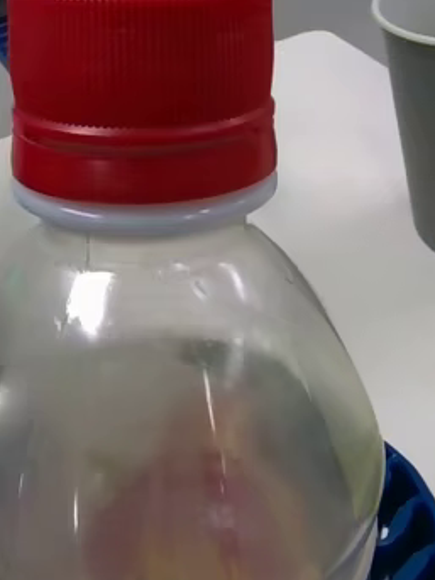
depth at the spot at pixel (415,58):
0.49 metres
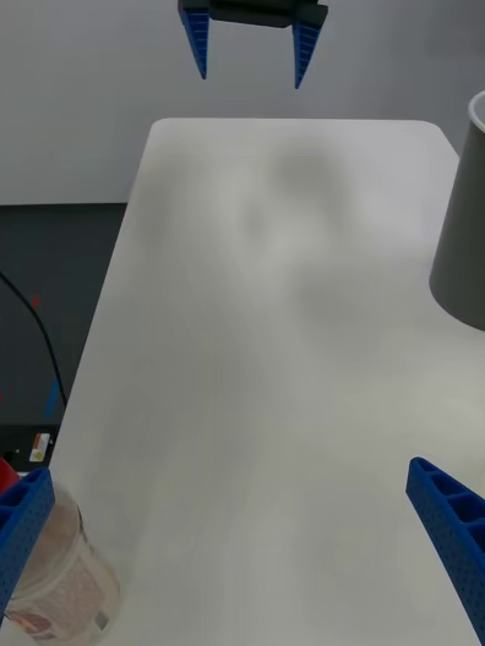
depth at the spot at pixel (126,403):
0.50 metres
